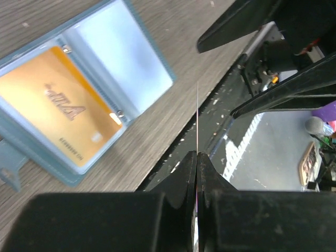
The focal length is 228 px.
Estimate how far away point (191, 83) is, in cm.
30.7
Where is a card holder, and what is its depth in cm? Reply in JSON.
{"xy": [8, 157], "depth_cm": 15.9}
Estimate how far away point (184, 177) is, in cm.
9.4
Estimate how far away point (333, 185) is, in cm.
291.1
